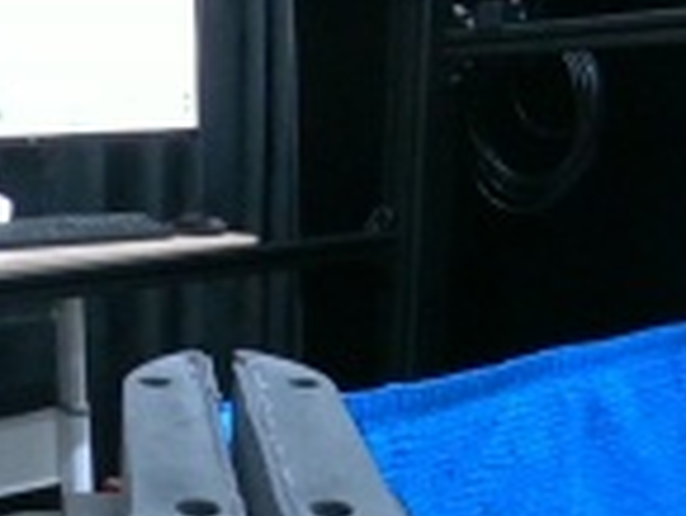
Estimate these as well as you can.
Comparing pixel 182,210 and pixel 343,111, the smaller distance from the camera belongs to pixel 343,111.
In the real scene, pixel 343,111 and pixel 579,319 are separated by 1.5 feet, point to point.
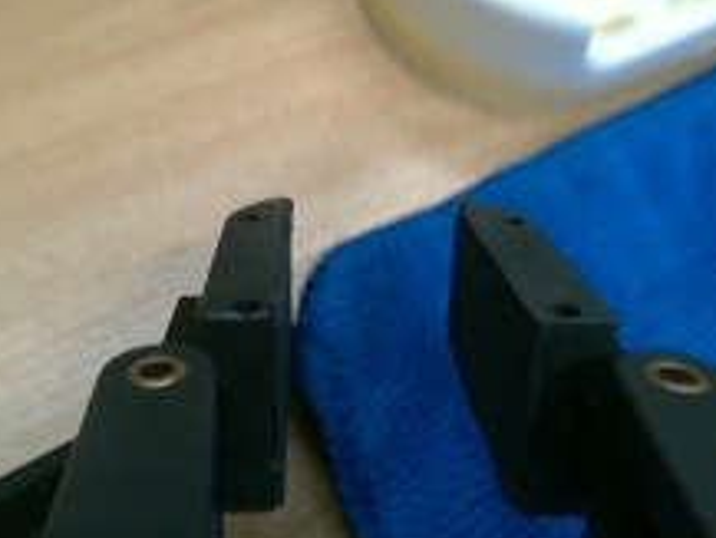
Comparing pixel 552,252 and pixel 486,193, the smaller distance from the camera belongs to pixel 552,252.
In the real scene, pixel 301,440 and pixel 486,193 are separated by 0.2 feet, point to point.
